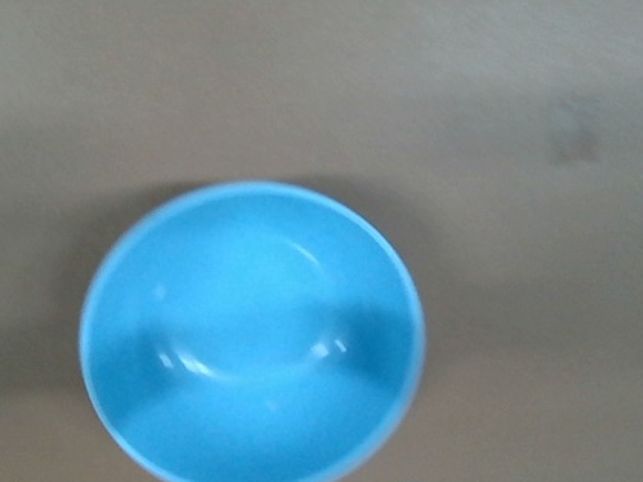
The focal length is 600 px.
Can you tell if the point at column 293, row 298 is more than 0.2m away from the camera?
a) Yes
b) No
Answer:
a
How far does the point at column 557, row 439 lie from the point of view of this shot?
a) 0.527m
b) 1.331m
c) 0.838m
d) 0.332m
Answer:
d
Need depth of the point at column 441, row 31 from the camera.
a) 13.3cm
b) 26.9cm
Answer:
b
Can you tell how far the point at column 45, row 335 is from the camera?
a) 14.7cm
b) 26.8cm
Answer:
b
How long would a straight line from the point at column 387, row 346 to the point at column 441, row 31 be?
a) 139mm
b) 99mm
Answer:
a
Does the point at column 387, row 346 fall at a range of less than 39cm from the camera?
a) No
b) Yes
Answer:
b
